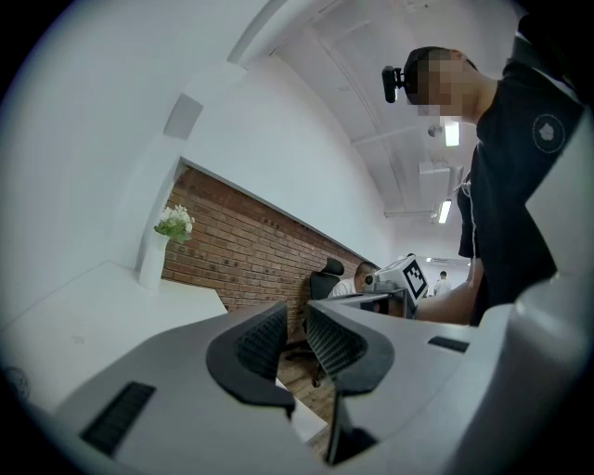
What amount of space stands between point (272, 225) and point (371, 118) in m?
1.922

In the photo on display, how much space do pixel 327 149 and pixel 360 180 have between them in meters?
0.951

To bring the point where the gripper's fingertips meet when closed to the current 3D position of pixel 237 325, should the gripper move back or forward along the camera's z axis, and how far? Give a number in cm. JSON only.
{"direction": "back", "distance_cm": 3.7}

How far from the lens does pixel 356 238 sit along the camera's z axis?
6.686 ft

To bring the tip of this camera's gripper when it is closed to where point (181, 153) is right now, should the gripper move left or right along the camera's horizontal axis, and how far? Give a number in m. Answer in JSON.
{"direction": "left", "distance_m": 0.612}

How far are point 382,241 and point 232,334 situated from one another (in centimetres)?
374.6

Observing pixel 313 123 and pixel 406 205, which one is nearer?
pixel 313 123

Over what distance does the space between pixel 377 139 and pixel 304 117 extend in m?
1.283

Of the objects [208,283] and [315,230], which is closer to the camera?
[208,283]

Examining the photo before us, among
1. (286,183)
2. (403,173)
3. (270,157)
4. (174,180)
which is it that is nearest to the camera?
(174,180)

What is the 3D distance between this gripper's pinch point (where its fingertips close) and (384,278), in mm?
179

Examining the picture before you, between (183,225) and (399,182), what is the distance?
3402 millimetres

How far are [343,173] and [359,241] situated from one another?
3.542 feet

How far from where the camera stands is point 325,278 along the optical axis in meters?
1.422

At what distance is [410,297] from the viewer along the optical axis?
6.43 inches

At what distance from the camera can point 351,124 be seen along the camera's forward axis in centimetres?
160.5

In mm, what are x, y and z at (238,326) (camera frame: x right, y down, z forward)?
(-35, 55, 72)

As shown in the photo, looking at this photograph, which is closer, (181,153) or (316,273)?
(181,153)

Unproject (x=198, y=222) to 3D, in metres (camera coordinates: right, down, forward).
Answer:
(-0.610, -0.085, 0.769)

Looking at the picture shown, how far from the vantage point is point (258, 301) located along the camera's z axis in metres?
1.093

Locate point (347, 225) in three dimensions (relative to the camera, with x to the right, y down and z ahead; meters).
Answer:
(0.688, -0.133, 1.803)

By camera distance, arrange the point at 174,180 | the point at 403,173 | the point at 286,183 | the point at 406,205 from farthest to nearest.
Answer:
the point at 406,205 → the point at 403,173 → the point at 286,183 → the point at 174,180

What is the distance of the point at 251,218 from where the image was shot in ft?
3.371

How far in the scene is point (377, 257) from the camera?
286.4 centimetres

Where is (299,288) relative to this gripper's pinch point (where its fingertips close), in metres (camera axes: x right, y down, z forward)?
(0.026, 0.496, 1.306)

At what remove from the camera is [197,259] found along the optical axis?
0.771 metres

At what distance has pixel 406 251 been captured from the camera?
371.9 centimetres
